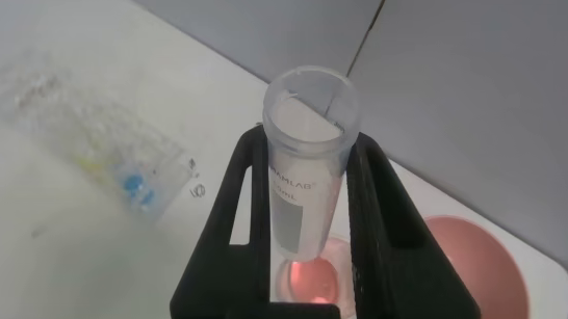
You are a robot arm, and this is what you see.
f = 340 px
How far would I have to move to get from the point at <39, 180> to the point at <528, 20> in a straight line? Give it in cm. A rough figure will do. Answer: 53 cm.
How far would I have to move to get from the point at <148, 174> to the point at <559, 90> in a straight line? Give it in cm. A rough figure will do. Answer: 43 cm.
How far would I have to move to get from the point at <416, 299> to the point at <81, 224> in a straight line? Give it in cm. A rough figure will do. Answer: 42 cm.
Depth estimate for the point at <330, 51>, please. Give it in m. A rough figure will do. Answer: 0.39 m.
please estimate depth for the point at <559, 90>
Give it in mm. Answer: 282 mm.
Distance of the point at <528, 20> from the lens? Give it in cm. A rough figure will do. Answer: 25 cm.
